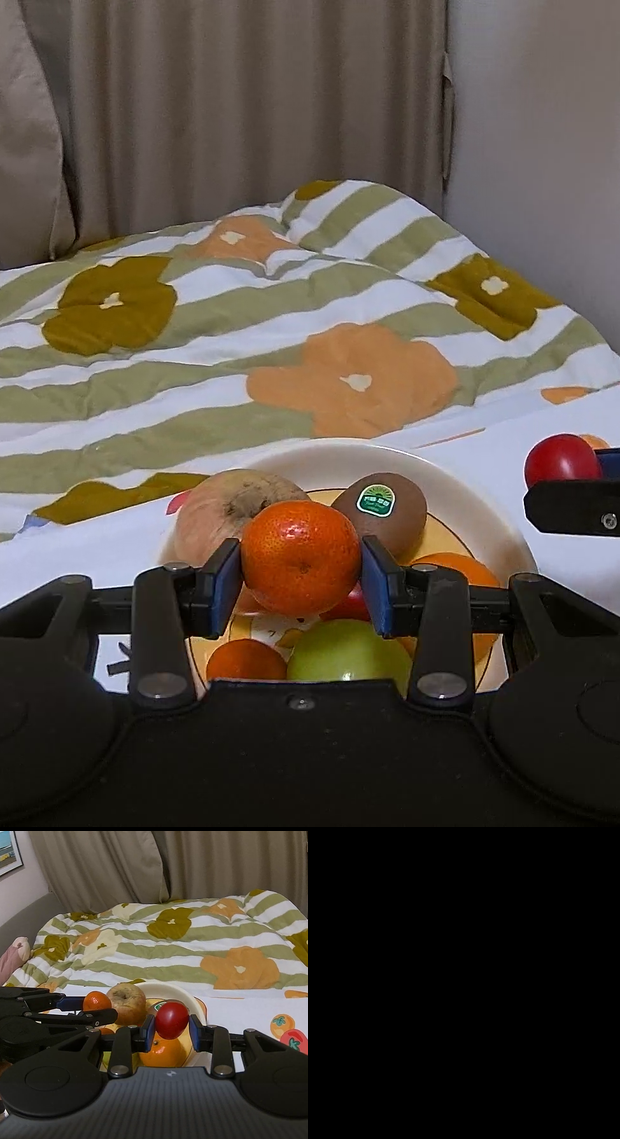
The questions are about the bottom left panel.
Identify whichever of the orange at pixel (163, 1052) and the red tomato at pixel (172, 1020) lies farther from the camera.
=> the orange
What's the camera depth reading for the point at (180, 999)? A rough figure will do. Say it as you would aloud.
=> two hundred ninety millimetres
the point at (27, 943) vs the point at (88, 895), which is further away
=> the point at (88, 895)
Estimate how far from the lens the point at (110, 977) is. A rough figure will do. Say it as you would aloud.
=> seven hundred fifty millimetres
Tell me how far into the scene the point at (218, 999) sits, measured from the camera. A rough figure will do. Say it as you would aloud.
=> three hundred millimetres
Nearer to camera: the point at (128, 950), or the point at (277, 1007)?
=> the point at (277, 1007)
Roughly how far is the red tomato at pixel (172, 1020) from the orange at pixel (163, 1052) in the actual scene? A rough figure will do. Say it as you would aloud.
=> eighty-nine millimetres
